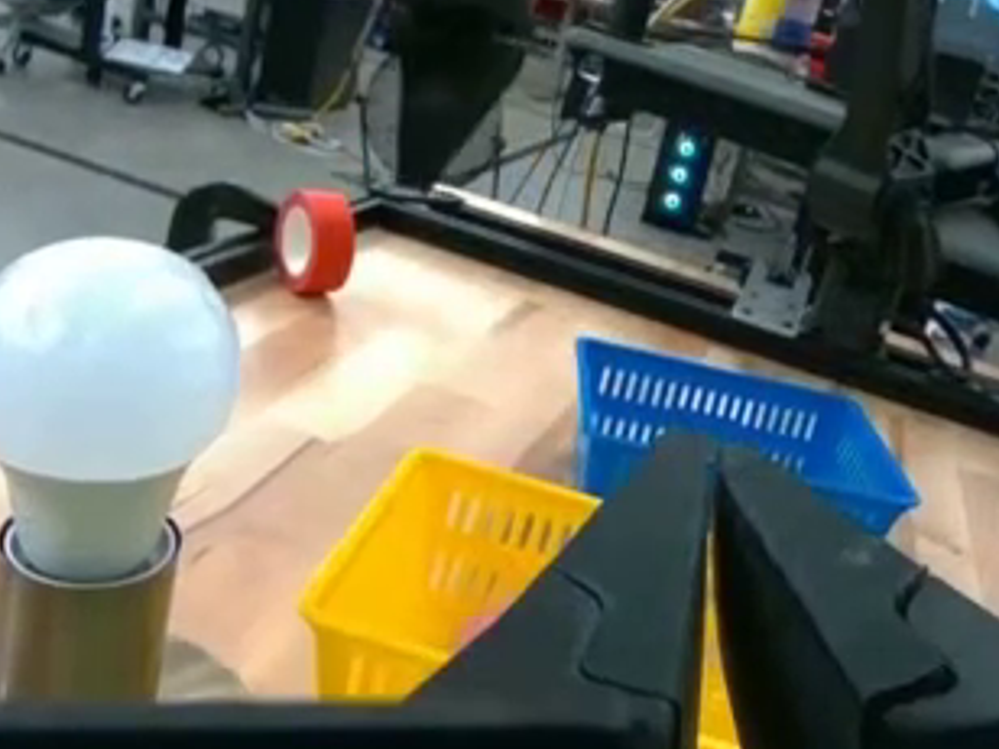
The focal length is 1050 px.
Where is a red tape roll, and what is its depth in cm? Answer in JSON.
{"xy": [319, 228], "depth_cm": 60.6}
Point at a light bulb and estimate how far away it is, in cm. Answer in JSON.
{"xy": [95, 351], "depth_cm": 20.9}
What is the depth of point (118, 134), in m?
2.879
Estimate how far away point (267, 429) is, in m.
0.470
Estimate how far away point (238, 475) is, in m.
0.435
